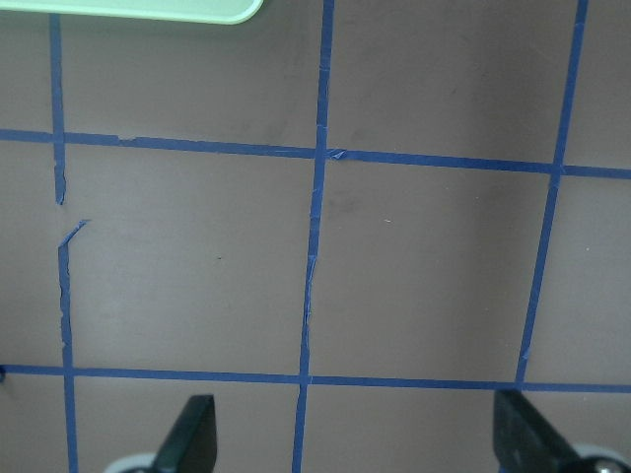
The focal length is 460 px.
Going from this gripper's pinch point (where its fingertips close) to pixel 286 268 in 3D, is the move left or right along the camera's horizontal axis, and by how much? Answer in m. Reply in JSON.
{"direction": "left", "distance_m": 0.043}

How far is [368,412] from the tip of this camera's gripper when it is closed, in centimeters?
36.5

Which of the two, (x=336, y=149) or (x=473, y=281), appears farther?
(x=473, y=281)

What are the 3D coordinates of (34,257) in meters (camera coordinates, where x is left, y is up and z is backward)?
(0.275, -0.019, -0.444)

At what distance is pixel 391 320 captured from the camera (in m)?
0.477

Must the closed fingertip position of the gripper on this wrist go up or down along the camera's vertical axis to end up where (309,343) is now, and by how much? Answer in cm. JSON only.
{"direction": "down", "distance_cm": 5.2}

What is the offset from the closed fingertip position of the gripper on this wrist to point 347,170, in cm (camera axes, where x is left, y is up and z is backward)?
(-1.7, 12.3, -28.1)

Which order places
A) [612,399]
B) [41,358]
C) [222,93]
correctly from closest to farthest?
[222,93]
[41,358]
[612,399]

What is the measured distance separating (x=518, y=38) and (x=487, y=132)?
0.289 ft

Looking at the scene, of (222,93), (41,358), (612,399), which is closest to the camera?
(222,93)

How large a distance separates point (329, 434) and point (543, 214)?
32.4 cm

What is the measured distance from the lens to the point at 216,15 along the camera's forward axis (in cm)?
40.3

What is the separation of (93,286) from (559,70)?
497 millimetres

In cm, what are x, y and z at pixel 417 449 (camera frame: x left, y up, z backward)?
(-11.3, -23.7, -51.1)

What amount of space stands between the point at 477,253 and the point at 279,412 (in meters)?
0.268

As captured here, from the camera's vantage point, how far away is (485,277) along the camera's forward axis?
0.472 metres

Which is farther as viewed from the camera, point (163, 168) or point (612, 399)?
point (612, 399)

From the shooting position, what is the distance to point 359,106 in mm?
429

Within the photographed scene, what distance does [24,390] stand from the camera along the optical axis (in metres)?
0.472

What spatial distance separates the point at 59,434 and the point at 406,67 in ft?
1.690

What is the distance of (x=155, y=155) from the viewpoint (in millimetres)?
429

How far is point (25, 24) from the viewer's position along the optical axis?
39.9 cm

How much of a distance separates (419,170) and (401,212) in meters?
0.044

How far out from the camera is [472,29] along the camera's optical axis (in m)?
0.420

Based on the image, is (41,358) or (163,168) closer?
(163,168)

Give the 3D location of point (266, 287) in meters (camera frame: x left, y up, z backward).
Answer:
(0.051, -0.050, -0.462)

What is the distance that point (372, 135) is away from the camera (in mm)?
436
